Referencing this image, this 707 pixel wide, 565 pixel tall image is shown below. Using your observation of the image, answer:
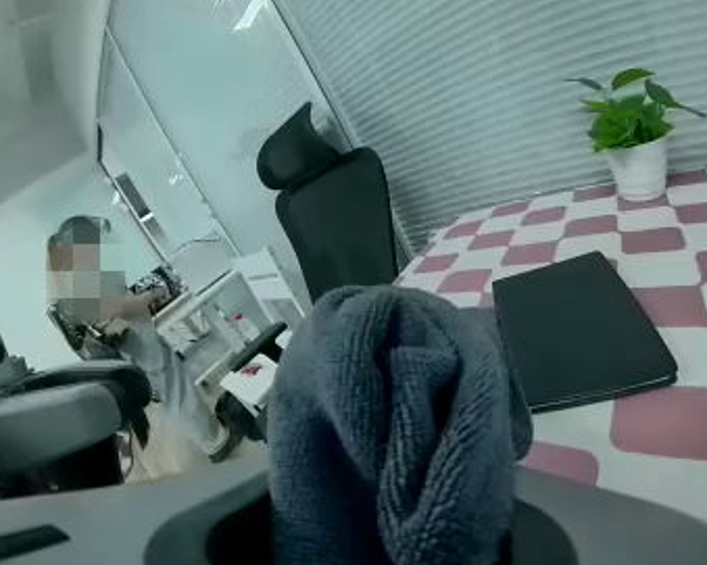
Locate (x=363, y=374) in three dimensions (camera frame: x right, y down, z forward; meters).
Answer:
(0.002, 0.020, 0.065)

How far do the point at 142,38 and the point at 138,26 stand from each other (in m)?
0.069

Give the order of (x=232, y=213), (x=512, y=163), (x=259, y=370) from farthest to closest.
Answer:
1. (x=232, y=213)
2. (x=259, y=370)
3. (x=512, y=163)

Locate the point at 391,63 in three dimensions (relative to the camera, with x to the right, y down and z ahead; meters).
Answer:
(0.088, -0.529, 0.666)

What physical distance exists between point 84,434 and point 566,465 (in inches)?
11.66

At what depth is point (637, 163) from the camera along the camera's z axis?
14.25 inches

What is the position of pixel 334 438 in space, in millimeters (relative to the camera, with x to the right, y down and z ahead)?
(-4, 33, 63)

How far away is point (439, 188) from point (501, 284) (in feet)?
1.585

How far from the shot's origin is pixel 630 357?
210mm

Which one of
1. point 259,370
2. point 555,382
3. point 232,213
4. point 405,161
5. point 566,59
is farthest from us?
point 232,213

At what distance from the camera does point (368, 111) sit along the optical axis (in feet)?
2.585

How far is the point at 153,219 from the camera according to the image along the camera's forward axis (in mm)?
2928

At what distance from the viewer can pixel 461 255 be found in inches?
22.42

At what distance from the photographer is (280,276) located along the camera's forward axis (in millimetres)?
1262

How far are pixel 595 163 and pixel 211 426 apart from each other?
1963 millimetres

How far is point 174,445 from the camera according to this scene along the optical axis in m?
1.942

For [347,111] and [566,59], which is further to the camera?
[347,111]

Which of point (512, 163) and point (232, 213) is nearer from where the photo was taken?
point (512, 163)

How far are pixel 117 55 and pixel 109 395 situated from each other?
214.7 centimetres

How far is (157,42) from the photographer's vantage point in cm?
107.7

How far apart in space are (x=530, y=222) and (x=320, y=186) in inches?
22.86

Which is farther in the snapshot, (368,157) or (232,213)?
(232,213)

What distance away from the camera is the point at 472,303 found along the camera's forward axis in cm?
42.1
